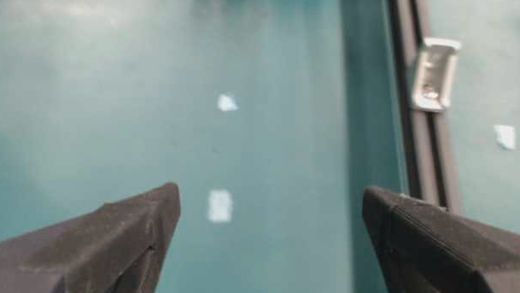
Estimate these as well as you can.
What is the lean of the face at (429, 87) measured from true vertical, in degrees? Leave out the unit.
83
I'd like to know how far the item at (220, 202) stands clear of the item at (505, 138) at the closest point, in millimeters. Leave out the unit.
174
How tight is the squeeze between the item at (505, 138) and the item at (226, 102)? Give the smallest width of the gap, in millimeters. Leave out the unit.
164
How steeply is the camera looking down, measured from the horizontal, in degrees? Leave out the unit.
55
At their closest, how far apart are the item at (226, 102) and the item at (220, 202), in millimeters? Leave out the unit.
56
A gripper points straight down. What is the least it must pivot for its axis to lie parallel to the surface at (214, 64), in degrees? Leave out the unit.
90
